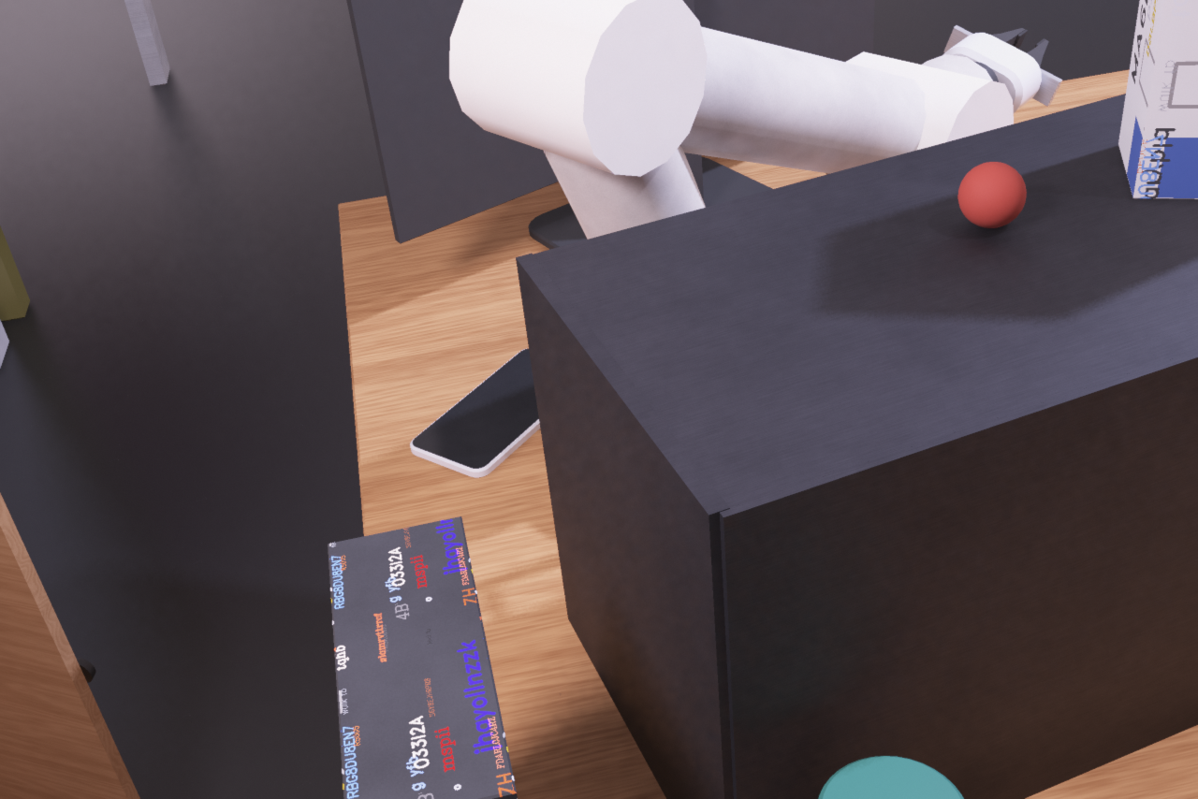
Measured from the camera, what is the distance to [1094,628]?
0.635 m

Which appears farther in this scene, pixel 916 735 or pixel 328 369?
pixel 328 369

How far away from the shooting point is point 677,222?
0.699 m

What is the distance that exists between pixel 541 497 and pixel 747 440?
41.3 cm

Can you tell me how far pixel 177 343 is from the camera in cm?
269.7

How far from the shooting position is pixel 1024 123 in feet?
2.493

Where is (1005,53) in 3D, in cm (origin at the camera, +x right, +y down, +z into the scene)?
(33.0, -28.0, 106.3)

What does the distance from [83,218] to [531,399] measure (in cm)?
255.8

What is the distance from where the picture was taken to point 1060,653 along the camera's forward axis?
63.5 centimetres

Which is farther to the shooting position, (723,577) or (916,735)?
(916,735)

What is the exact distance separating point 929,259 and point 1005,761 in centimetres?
25.8

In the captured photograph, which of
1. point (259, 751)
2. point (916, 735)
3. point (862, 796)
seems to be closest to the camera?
point (862, 796)

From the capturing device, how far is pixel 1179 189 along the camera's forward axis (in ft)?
2.186

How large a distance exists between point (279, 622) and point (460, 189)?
3.598 feet

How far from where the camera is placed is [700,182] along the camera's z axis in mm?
1223

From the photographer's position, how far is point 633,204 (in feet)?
2.566

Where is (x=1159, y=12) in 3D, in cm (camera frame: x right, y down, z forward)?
(26.8, -18.5, 62.7)

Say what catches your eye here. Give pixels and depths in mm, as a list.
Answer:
- phone [485,422]: 1003 mm
